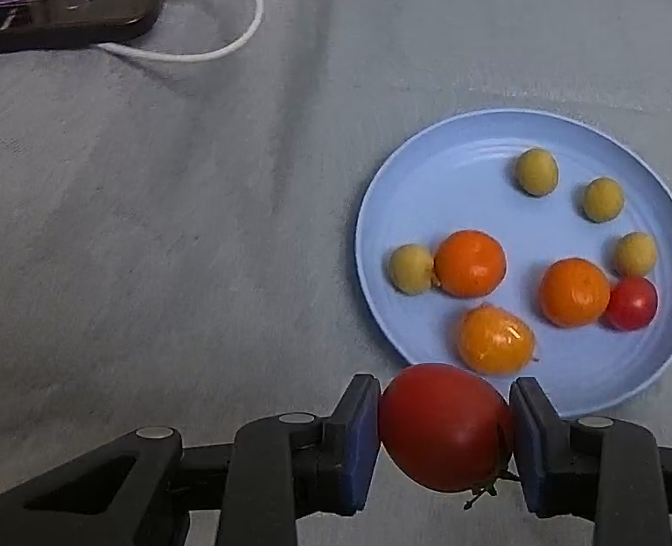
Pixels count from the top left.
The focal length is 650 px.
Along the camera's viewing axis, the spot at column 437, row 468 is 0.13 m out.
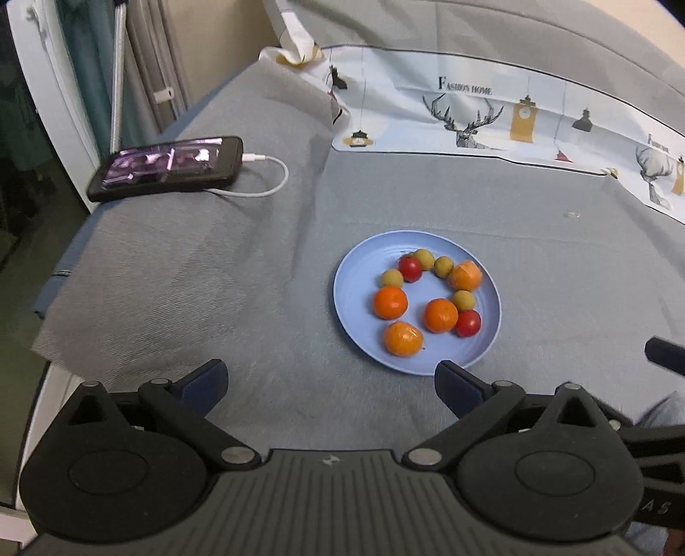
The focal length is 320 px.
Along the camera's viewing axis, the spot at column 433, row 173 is 0.53 m out.
